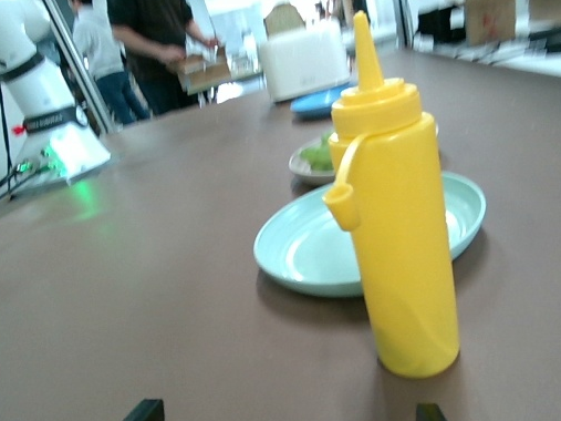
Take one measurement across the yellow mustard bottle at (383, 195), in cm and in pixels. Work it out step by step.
Actual size ≈ 17.7 cm
Edge pixels: (362, 12), (404, 375)
Apparent size = √((404 - 362)² + (375 - 12)²) = 365 px
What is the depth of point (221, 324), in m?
0.33
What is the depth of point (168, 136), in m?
1.16
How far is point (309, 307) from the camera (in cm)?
32.1
